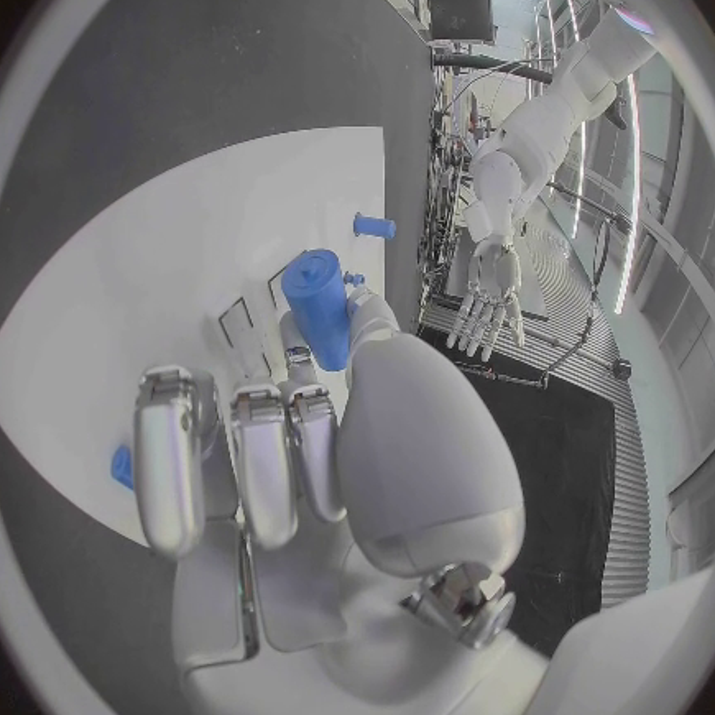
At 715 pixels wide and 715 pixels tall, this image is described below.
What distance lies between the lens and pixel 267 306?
14.9cm

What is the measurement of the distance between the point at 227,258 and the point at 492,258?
0.374 metres

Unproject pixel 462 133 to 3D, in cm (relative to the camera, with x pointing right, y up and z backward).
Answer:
(47.5, 81.6, -74.2)

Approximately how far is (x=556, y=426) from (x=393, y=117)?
1.263 meters

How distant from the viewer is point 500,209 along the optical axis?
267mm

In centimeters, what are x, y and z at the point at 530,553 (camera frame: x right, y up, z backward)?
(74.4, -68.8, -64.4)

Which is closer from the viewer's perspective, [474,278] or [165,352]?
[165,352]

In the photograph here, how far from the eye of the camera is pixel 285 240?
0.497 feet

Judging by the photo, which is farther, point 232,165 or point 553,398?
point 553,398

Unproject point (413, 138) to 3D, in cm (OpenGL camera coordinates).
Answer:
(11.5, 36.5, -36.7)

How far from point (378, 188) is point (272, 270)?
20.0 cm

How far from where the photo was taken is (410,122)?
32.7cm

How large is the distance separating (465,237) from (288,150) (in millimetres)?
1132

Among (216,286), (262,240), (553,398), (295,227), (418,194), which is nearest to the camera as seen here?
(216,286)

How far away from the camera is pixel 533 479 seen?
774 mm

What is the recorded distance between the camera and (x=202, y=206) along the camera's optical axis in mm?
92

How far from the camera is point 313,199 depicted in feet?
0.543

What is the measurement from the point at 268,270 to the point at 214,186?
0.197 feet

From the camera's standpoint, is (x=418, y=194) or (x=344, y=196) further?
(x=418, y=194)

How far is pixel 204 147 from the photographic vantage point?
8.1 centimetres

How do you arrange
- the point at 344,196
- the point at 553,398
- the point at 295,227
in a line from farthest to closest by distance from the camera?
the point at 553,398, the point at 344,196, the point at 295,227

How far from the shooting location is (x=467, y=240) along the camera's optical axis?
3.223 ft

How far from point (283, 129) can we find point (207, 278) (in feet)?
0.329
